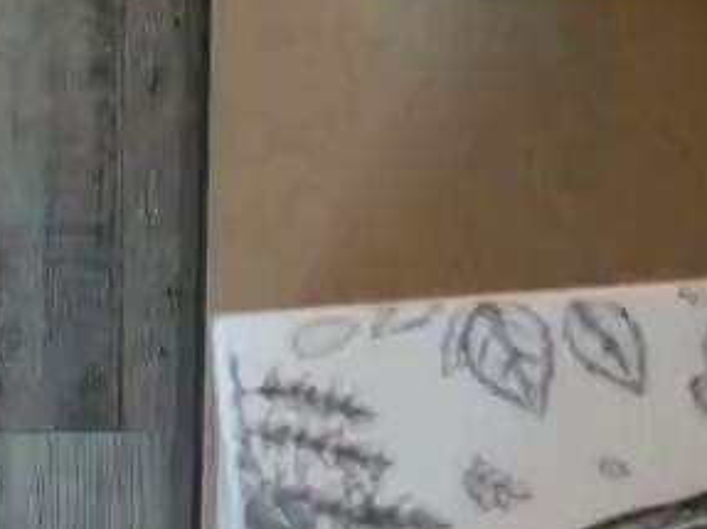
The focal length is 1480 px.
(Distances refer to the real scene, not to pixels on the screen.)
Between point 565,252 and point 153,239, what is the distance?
0.378 ft

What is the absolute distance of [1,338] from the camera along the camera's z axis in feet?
1.231

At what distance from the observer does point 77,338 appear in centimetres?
37.8

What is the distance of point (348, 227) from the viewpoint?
0.319 metres

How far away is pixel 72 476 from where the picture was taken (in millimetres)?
372

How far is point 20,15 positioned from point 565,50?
14.8 cm

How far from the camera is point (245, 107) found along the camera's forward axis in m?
0.320

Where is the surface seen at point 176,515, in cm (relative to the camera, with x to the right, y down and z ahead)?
(-4.5, 6.4, 37.5)

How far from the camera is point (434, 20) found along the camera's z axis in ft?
1.079

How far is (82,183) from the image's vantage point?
1.264 feet

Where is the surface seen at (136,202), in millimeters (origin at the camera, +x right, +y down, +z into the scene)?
(-57, -16, 387)

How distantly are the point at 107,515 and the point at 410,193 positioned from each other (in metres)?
0.120

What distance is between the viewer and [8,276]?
378mm

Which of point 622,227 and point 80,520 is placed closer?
point 622,227

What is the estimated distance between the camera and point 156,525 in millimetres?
374

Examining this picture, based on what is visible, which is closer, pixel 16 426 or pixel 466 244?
pixel 466 244

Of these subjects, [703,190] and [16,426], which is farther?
[16,426]

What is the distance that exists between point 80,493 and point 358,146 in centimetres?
12.0

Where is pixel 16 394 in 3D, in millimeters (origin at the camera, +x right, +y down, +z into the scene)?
(-86, 33, 373)

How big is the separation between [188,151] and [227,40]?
73 millimetres

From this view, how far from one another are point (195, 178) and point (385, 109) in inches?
3.25
